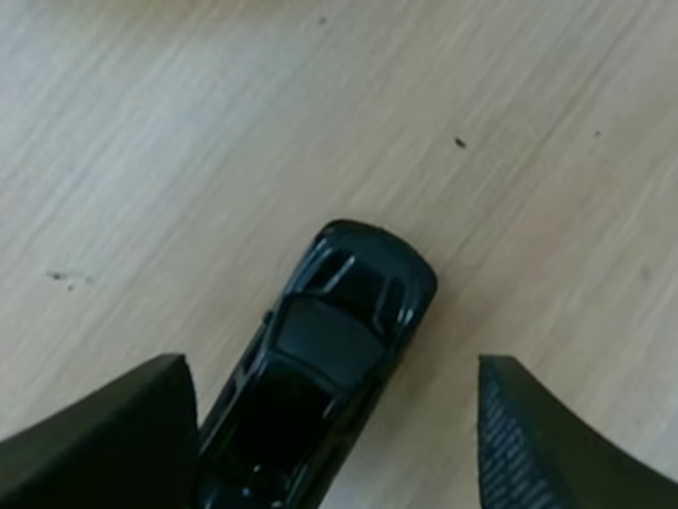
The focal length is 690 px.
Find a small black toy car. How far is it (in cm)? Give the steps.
Pixel: (286, 421)
Endpoints: (243, 356), (364, 424)
Size in the image = sqrt((364 - 243)^2 + (424 - 356)^2) = 139 px
Physical size ≈ 2.7 cm
Depth = focal length * physical size / size in the image = 690 * 2.7 / 139 = 13.4 cm
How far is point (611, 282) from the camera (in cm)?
14.7
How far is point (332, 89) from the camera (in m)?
0.15
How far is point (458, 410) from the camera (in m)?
0.15
